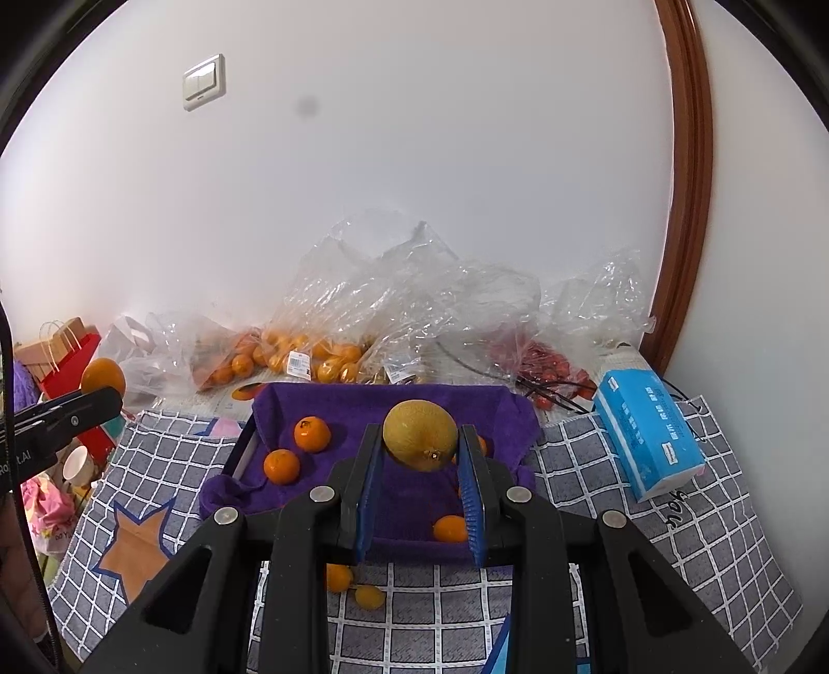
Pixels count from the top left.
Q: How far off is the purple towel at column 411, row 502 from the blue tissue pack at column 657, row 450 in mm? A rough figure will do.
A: Approximately 261 mm
